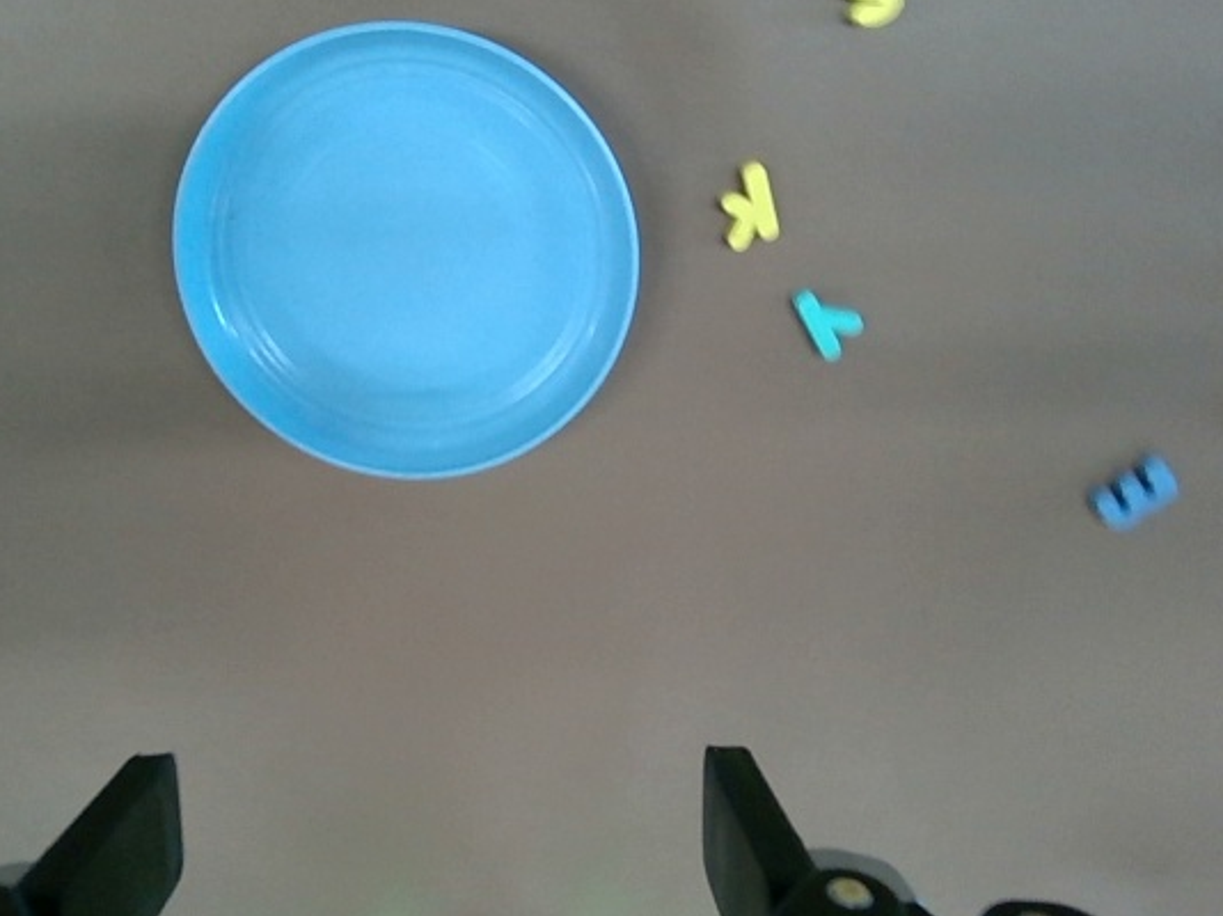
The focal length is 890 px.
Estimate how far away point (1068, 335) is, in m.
0.417
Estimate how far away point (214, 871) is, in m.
0.569
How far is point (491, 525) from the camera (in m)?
0.461
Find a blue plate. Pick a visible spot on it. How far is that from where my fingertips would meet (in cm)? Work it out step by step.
Where the fingertips would meet: at (446, 766), depth ~ 16.4 cm
Blue plate: at (406, 248), depth ~ 39.4 cm
Forward = object depth - fingertip depth = 39.4 - 16.4 = 23.0 cm
Right of the fingertips ~ -3.2 cm
Down from the fingertips ~ -14.3 cm
Straight-line distance = sqrt(forward**2 + right**2 + down**2) = sqrt(23.0**2 + (-3.2)**2 + (-14.3)**2) = 27.3 cm
